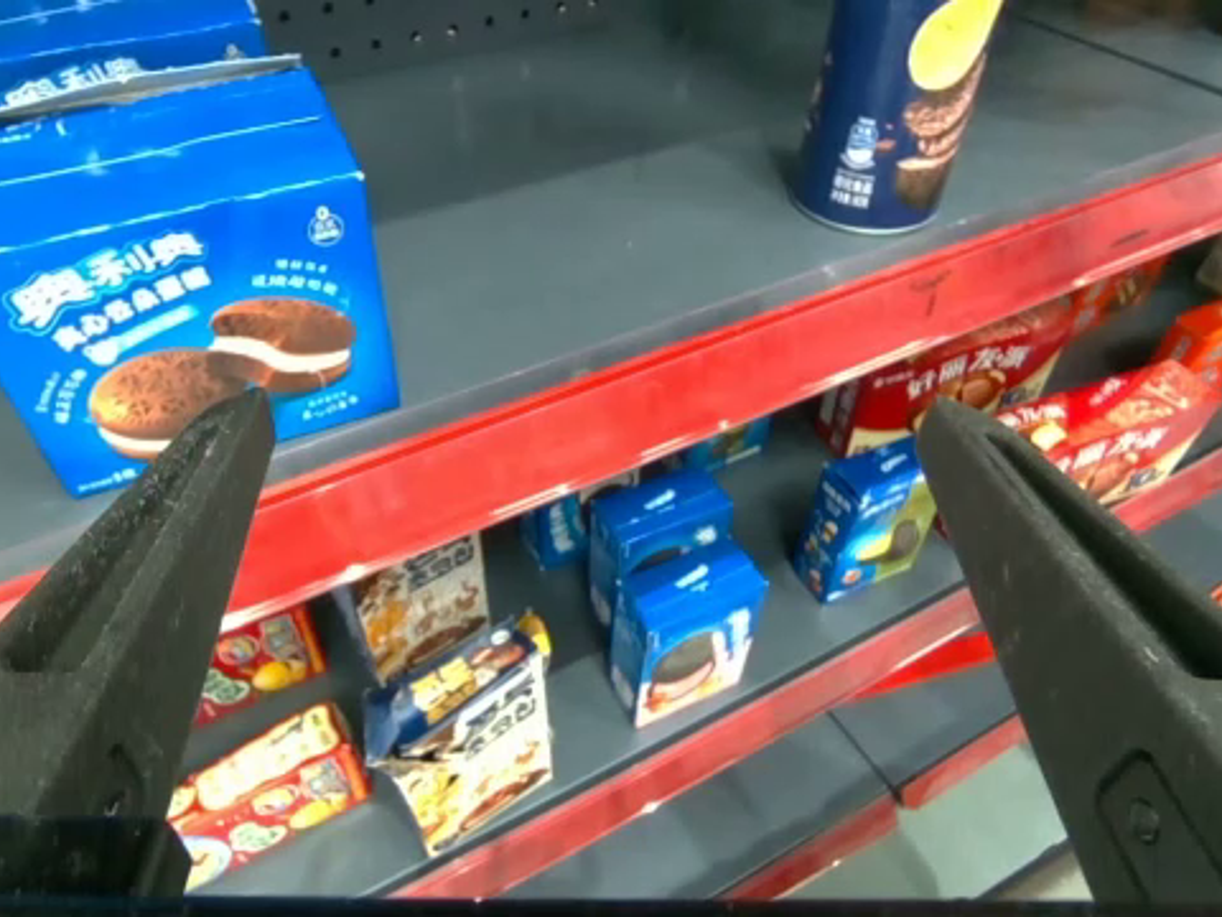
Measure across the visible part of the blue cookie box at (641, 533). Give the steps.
True size ~ 11.9 cm
Edges: (589, 570), (714, 482)
Size in the image = sqrt((714 - 589)**2 + (570 - 482)**2) = 153 px
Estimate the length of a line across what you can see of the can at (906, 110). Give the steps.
True size ~ 6.0 cm
Edges: (815, 88), (963, 125)
Size in the image = sqrt((963 - 815)**2 + (125 - 88)**2) = 153 px
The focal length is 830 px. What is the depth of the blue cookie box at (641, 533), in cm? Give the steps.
Depth = focal length * true size / size in the image = 830 * 11.9 / 153 = 64.6 cm
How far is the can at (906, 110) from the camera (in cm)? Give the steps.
Depth = focal length * true size / size in the image = 830 * 6.0 / 153 = 32.5 cm
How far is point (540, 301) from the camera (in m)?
0.33
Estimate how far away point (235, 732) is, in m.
0.63
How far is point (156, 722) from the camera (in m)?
0.09
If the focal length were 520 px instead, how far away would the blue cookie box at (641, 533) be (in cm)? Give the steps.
Depth = focal length * true size / size in the image = 520 * 11.9 / 153 = 40.4 cm
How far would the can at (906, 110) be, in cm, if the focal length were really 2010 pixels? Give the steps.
Depth = focal length * true size / size in the image = 2010 * 6.0 / 153 = 78.8 cm
